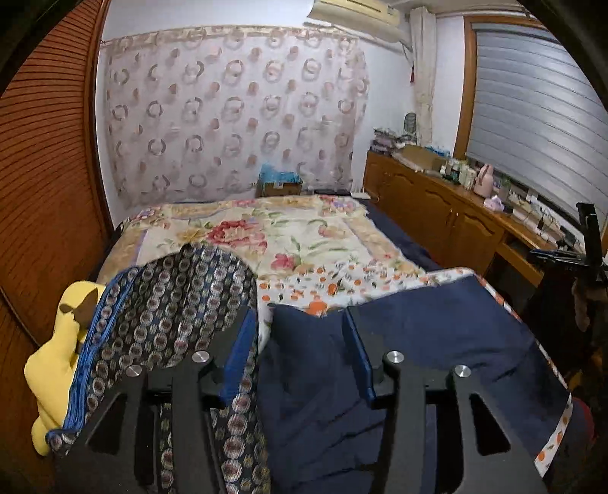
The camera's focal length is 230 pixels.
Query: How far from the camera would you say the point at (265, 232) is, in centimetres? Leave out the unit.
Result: 104.2
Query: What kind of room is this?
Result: A bedroom
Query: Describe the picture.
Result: Black robot grippers with blue parts reach toward a dark blue cloth and a patterned cloth spread out in front of a floral-covered bed, with a yellow plush toy on the left and a cluttered wooden cabinet under a window on the right.
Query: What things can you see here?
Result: A bed with floral covers, a dark blue cloth, a patterned dark cloth, a yellow plush toy, a cluttered wooden cabinet, curtains, a window blind, an air conditioner and black gripper parts.
